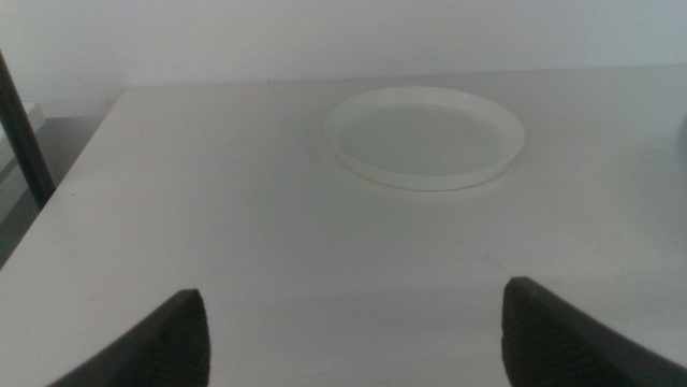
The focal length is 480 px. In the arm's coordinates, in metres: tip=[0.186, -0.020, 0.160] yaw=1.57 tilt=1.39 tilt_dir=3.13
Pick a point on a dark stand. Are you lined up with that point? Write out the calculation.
Dark stand: at (23, 128)
Spot straight below the gripper: below the picture
Error right in the picture ≈ -0.250 m
Error up in the picture ≈ 0.269 m
Picture right, in the arm's axes = (cos(yaw), sin(yaw)) = (cos(1.57), sin(1.57)) = (0.001, 1.000)
Picture up, in the arm's axes = (-sin(yaw), cos(yaw)) = (-1.000, 0.001)
Move = error right × picture right + error up × picture up = -0.250 × (0.001, 1.000) + 0.269 × (-1.000, 0.001) = (-0.269, -0.250) m
Goal = tip + move = (0.186, -0.020) + (-0.269, -0.250) = (-0.083, -0.270) m
Distance to move = √((-0.269)² + (-0.250)²) = 0.367 m
Lined up (within 0.02 m)? 0.367 ≥ 0.02, so no
